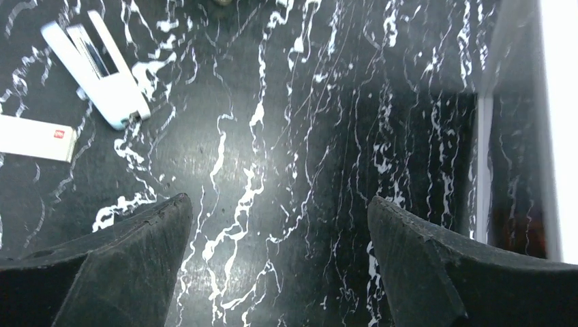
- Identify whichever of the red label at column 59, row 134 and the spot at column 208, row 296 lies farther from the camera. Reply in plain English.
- I'd go with the spot at column 208, row 296.
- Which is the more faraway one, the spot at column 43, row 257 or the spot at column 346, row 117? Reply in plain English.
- I'd go with the spot at column 346, row 117.
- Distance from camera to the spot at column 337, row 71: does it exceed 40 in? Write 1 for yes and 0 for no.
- 0
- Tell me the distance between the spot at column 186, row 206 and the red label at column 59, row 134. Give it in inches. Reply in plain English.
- Best guess: 7.8 in.
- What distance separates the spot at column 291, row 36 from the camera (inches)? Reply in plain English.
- Approximately 14.7 in.
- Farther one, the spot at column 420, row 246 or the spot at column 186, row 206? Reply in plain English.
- That would be the spot at column 186, row 206.
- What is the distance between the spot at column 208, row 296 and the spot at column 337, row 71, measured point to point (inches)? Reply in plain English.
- About 12.5 in, straight-line.
